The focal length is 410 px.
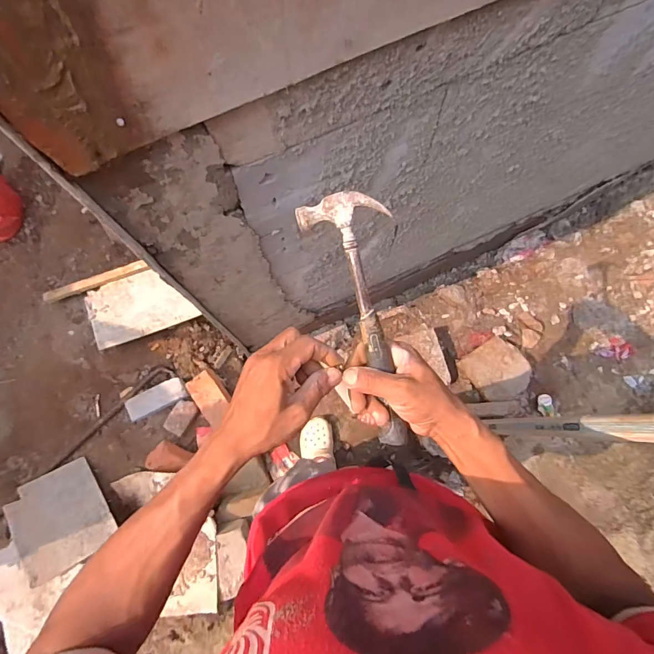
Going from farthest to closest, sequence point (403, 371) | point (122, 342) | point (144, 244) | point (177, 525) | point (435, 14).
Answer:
1. point (122, 342)
2. point (144, 244)
3. point (435, 14)
4. point (403, 371)
5. point (177, 525)

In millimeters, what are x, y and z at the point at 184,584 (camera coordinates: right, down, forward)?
(-407, 734, 1172)

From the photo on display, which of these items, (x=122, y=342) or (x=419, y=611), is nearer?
(x=419, y=611)

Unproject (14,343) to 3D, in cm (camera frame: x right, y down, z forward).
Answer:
(-103.5, 5.4, 136.0)

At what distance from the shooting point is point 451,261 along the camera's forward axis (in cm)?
152.2

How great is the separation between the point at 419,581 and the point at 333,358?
0.206m

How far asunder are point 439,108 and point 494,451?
0.528 meters

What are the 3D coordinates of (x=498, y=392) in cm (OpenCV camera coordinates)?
(54.1, 20.6, 129.8)

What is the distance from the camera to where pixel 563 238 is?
4.890 ft

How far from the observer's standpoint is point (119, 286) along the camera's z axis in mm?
1344

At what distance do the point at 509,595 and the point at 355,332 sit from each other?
1285 millimetres

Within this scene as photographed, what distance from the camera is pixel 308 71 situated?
468 mm

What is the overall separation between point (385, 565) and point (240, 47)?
486 millimetres

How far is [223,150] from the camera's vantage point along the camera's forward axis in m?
0.538

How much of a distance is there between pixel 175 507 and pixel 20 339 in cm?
134.5

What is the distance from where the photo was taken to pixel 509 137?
0.813 meters

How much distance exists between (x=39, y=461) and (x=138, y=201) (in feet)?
3.903

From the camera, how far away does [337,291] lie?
124.5cm

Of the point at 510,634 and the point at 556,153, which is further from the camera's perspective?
the point at 556,153

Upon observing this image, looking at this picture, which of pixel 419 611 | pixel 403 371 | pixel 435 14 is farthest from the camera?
pixel 435 14

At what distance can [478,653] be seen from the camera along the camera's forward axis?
0.212m

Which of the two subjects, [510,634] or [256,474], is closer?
[510,634]

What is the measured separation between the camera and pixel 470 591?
10.35 inches
